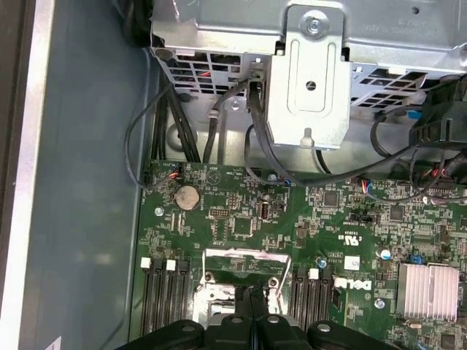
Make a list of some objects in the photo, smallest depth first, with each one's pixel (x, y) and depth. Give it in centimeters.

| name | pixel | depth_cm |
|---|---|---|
| silver metal bracket | [309, 87] | 17.1 |
| black plastic connector | [443, 122] | 17.8 |
| black cable | [259, 122] | 17.9 |
| black cable | [152, 102] | 23.0 |
| black cable | [422, 192] | 23.5 |
| black cable | [452, 165] | 23.8 |
| black cable | [379, 149] | 23.8 |
| silver heat sink | [424, 292] | 23.9 |
| green motherboard | [335, 252] | 25.0 |
| black cable | [319, 154] | 25.5 |
| black cable | [184, 130] | 26.2 |
| black cable | [214, 114] | 26.4 |
| black cable | [165, 116] | 26.7 |

